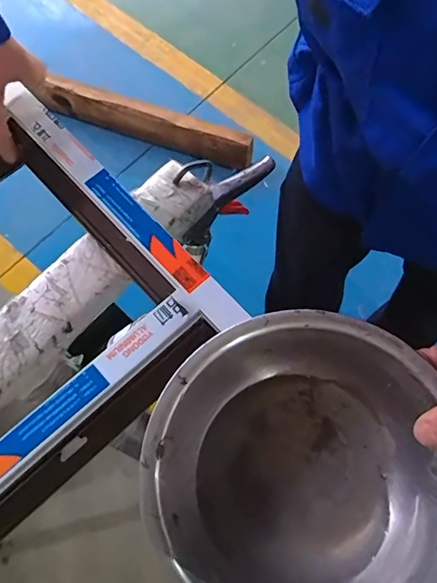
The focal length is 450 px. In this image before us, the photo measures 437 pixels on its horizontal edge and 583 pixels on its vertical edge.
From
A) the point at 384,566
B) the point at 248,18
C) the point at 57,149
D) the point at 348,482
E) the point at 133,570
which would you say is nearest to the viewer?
the point at 384,566

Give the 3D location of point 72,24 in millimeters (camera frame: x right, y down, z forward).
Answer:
(-565, -1046, 1831)

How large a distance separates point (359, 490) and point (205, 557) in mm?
117

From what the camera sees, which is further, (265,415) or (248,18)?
(248,18)

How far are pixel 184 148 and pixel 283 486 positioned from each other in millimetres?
1328

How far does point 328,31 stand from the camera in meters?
0.276

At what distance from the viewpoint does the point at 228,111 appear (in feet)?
5.029

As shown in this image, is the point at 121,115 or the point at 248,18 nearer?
the point at 121,115

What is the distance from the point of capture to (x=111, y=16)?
1708mm

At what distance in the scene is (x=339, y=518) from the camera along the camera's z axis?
31.0 centimetres

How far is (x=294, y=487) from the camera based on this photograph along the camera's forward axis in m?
0.325

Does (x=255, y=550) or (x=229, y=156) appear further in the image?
(x=229, y=156)

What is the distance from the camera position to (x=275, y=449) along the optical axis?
33.8 cm

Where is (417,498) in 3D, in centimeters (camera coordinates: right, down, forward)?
(13.3, 13.8, 28.9)

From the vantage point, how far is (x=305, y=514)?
31.3cm

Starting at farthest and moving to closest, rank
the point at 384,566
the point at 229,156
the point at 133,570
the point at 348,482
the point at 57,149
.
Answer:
1. the point at 229,156
2. the point at 133,570
3. the point at 57,149
4. the point at 348,482
5. the point at 384,566

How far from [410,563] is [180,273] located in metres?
0.279

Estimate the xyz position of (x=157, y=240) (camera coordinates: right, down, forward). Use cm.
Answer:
(-5.5, -4.7, 42.2)

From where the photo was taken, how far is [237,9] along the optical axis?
1.685 meters

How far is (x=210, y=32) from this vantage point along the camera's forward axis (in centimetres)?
167.2

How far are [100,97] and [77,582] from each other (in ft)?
4.510

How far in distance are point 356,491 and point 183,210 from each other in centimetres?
33.5

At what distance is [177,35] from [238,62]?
0.260 meters
